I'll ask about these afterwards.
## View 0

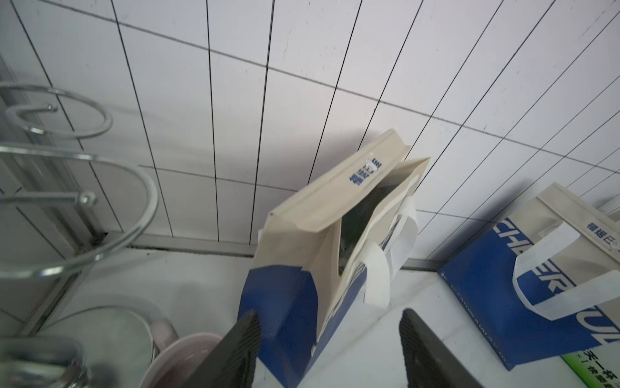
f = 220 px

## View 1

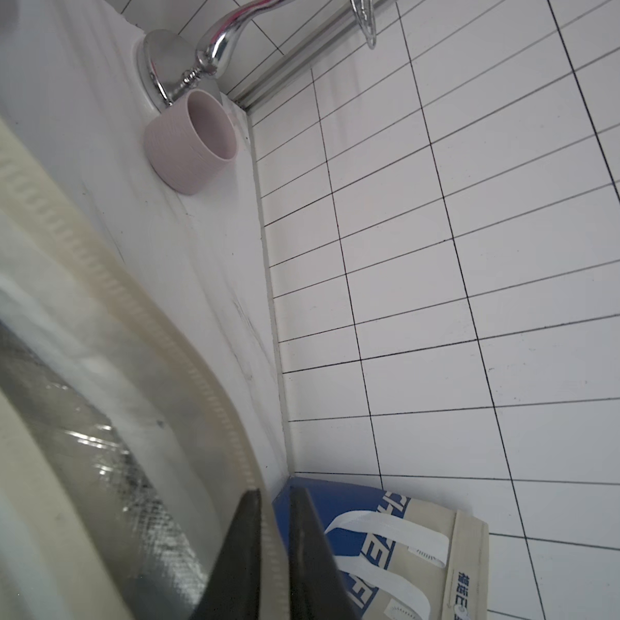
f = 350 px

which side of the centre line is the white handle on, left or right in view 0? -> right
